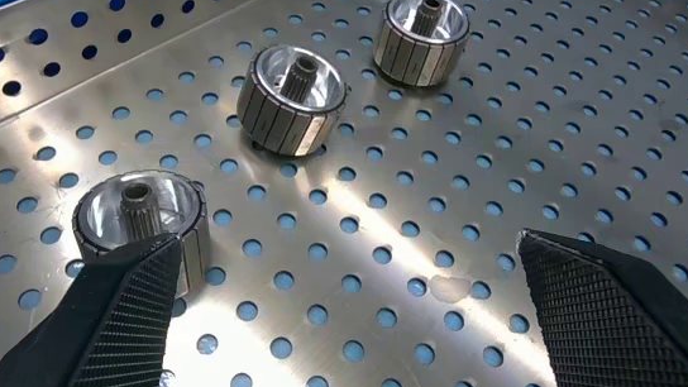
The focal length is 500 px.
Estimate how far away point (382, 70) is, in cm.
23.3
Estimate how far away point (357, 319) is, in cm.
16.8
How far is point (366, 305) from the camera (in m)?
0.171
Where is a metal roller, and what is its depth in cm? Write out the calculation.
Location: (420, 42)
Edges: (380, 29), (464, 49)
Size in the image = sqrt((464 - 380)**2 + (49 - 29)**2) = 86 px
Actual size ~ 3.8 cm
Depth = focal length * actual size / size in the image = 500 * 3.8 / 86 = 22.1 cm
